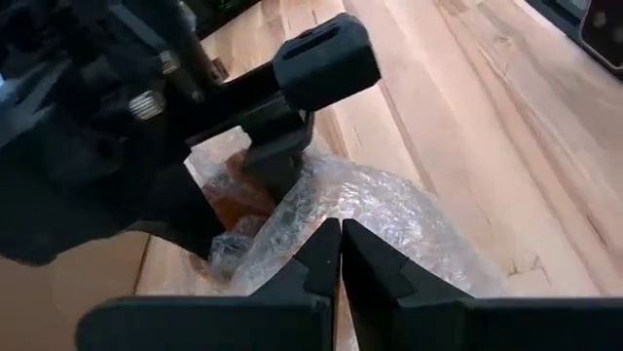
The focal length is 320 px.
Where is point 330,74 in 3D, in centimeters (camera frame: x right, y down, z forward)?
(0.6, -3.9, 11.9)

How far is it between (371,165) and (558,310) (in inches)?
9.14

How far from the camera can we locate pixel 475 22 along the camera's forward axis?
0.932 feet

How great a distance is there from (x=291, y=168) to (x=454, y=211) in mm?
122

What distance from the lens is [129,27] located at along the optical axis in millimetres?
108

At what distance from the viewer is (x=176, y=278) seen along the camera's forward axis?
0.309 meters

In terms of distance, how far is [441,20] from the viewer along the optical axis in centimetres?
30.7

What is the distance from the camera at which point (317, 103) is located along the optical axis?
126 millimetres

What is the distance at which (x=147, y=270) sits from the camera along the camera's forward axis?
33.6 cm

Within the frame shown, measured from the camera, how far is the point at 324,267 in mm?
69

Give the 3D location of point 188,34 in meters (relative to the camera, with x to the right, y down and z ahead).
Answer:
(-0.049, -0.056, 0.121)

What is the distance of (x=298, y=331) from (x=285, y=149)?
11.7 cm

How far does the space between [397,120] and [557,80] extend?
115mm

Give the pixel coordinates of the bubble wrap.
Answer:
(291, 243)

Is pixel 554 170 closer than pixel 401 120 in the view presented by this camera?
Yes

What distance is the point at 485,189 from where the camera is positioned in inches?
8.29

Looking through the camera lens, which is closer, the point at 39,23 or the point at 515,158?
the point at 39,23

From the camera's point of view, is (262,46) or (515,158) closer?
(515,158)
